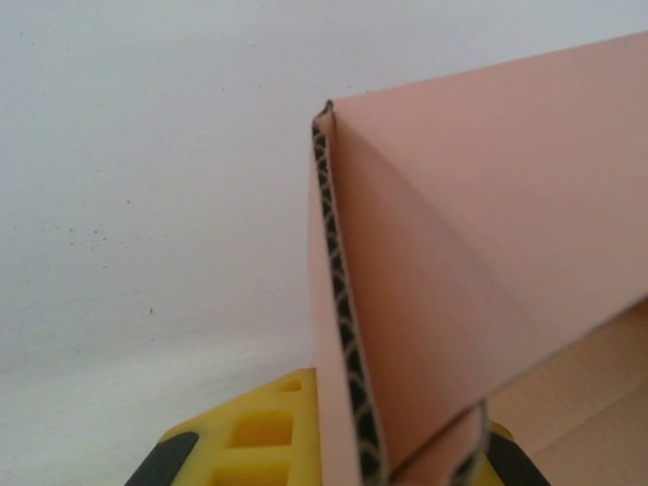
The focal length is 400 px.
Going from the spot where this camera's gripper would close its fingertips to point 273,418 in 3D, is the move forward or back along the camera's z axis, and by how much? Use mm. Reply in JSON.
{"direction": "back", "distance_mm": 23}

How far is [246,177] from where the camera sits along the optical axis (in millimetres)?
199

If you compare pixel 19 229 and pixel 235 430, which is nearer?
pixel 235 430

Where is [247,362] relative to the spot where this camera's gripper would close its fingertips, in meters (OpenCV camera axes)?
(-0.034, 0.019, 0.083)

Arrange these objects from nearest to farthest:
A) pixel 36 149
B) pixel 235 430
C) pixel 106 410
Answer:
1. pixel 235 430
2. pixel 106 410
3. pixel 36 149

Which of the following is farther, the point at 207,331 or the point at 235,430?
the point at 207,331

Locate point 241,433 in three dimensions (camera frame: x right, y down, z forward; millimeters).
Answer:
(-14, 33, 69)

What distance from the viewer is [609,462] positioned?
121 millimetres

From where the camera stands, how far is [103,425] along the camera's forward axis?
0.157m

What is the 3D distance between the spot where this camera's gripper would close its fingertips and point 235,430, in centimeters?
3.1

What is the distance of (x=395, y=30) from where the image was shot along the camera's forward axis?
25.0 centimetres

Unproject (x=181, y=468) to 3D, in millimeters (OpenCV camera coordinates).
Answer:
(-20, 32, 55)

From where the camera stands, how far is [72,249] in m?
0.171

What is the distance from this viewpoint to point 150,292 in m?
0.174

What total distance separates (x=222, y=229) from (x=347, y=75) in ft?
0.390

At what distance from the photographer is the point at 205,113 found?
0.667ft

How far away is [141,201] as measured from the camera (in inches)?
7.23

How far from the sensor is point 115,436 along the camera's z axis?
0.157 metres

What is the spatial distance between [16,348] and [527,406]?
188mm

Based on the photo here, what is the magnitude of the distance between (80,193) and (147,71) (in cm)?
7.3

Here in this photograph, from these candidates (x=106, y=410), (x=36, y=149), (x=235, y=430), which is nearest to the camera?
(x=235, y=430)

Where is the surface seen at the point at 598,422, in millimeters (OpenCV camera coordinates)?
(87, 56, 123)

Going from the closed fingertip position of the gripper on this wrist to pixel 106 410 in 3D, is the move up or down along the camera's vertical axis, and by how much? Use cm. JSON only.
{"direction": "down", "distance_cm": 3.3}

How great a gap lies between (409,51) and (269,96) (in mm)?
99

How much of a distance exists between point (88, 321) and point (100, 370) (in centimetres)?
2.1

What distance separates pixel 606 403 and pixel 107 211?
0.676ft
